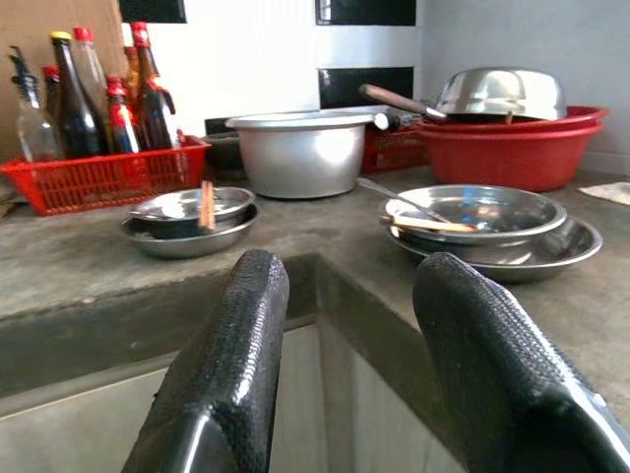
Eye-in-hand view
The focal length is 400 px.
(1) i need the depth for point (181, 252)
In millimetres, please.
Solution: about 413 millimetres
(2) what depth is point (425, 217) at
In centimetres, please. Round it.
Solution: about 41 centimetres
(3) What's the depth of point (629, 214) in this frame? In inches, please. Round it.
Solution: about 19 inches
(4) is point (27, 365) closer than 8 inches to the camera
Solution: no
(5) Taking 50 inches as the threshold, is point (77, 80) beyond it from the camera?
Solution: no
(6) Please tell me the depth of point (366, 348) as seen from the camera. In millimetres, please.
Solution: about 360 millimetres
